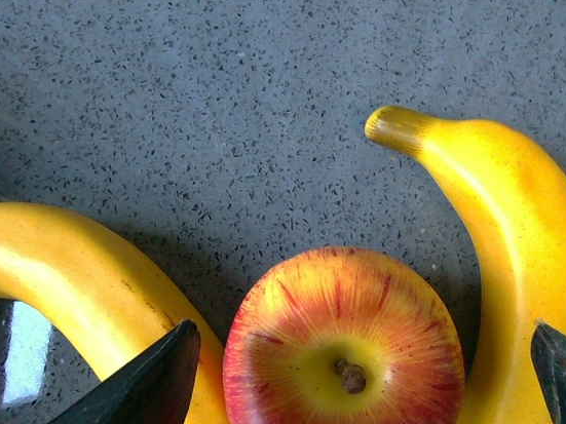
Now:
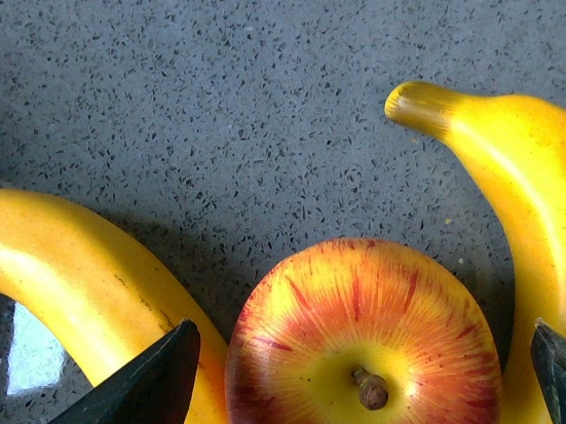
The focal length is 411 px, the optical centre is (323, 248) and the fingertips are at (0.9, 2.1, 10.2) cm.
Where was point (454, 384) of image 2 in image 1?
[421, 370]
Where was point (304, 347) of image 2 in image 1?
[293, 340]
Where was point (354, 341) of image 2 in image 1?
[337, 335]
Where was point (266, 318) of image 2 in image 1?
[260, 316]
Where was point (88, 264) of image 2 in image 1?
[98, 270]
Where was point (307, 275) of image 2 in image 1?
[296, 279]
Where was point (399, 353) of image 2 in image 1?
[375, 345]
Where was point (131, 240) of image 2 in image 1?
[134, 249]
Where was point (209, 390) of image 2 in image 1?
[207, 383]
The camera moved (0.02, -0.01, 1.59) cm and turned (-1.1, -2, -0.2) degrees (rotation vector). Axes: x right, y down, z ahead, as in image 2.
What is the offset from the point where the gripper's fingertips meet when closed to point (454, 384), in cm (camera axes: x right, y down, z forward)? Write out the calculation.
Same point in image 1: (421, 370)
Lens distortion: small
Without the rotation = (421, 370) rotated by (1.1, 2, 0.2) degrees = (435, 363)
Parallax in y = 363 - 384 = -21 px
Pixels from centre = 363 - 248 = 115 px
Depth = (focal length * move down - pixels from centre * move ahead) / parallax = (411 * (-0.01) - 115 * 1.59) / (-21) = (-4.11 - 182.85) / (-21) = -186.96 / (-21) = 8.9 cm
Right of the camera = (x - centre x) * depth / focal length = (454 - 323) * 8.9 / 411 = 2.8 cm
Down from the camera = (y - centre y) * depth / focal length = (384 - 248) * 8.9 / 411 = 2.9 cm
Offset = (right, down, depth) - fingertips = (2.8, 2.9, 8.9) - (0.9, 2.1, 10.2) = (1.9, 0.8, -1.3) cm
Would closing now pinch that exact spot? yes
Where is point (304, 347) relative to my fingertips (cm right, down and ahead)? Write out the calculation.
Same point in image 1: (293, 340)
Lens distortion: small
Without the rotation = (293, 340) rotated by (1.1, 2, 0.2) degrees = (307, 331)
Parallax in y = 331 - 347 = -16 px
Pixels from centre = 331 - 248 = 83 px
Depth = (focal length * move down - pixels from centre * move ahead) / parallax = (411 * (-0.01) - 83 * 1.59) / (-16) = (-4.11 - 131.97) / (-16) = -136.08 / (-16) = 8.5 cm
Right of the camera = (x - centre x) * depth / focal length = (304 - 323) * 8.5 / 411 = -0.4 cm
Down from the camera = (y - centre y) * depth / focal length = (347 - 248) * 8.5 / 411 = 2.0 cm
Offset = (right, down, depth) - fingertips = (-0.4, 2.0, 8.5) - (0.9, 2.1, 10.2) = (-1.3, -0.1, -1.7) cm
Would closing now pinch that exact spot? yes
